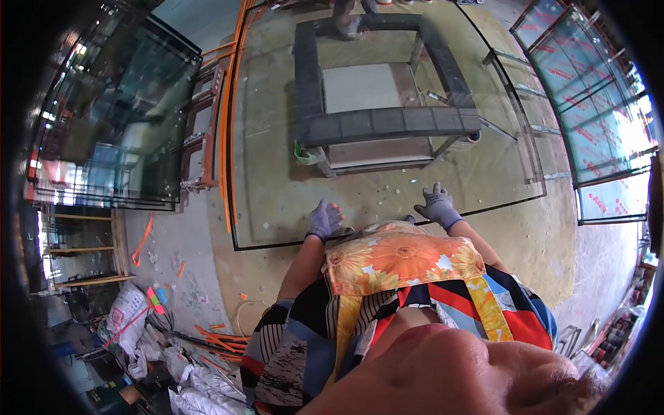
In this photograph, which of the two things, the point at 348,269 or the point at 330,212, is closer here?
the point at 348,269

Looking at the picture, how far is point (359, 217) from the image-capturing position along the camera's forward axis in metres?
1.34

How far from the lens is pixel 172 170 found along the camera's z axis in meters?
1.47

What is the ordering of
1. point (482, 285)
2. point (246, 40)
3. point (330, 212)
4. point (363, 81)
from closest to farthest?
point (482, 285) → point (330, 212) → point (363, 81) → point (246, 40)

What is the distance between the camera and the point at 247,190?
1430 mm

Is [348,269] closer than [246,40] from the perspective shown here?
Yes

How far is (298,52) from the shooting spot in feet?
2.38

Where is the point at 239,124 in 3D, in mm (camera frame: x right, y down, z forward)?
(-814, -640, 1484)

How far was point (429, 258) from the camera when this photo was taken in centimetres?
23.1

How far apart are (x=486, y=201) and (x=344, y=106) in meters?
1.13

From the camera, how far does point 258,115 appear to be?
1.46 metres

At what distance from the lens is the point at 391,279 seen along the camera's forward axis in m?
0.22

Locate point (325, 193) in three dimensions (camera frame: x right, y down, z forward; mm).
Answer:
(-100, -75, 1393)

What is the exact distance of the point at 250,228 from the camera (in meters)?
1.44

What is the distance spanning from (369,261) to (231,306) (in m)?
1.59

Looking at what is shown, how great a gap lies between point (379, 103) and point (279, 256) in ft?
3.92

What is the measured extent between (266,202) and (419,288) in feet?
4.47

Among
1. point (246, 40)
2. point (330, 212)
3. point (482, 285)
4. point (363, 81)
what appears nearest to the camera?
point (482, 285)

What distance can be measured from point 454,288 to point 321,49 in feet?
6.09

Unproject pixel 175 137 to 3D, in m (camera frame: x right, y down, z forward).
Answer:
(-1.504, -0.614, 1.422)

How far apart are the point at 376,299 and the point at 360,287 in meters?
0.03

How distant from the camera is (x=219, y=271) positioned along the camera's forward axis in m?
1.42
